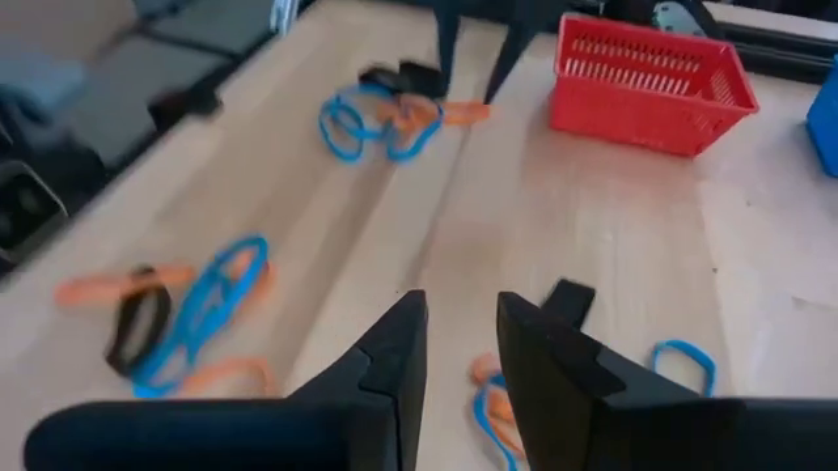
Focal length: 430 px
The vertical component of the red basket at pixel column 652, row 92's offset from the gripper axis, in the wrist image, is 4.6 centimetres up.
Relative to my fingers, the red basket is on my right.
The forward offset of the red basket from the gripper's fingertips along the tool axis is 24.2 centimetres.
